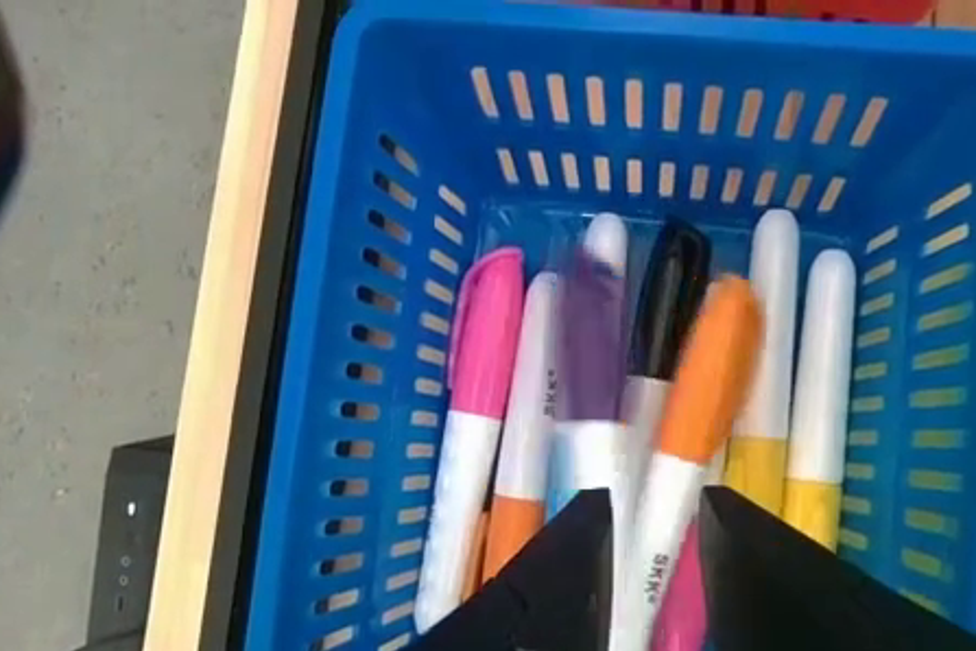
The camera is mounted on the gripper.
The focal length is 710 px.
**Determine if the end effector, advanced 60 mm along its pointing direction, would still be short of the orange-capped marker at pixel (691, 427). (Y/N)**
N

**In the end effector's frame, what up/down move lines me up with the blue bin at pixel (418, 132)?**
up 57 mm

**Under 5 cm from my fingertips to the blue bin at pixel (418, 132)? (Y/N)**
N

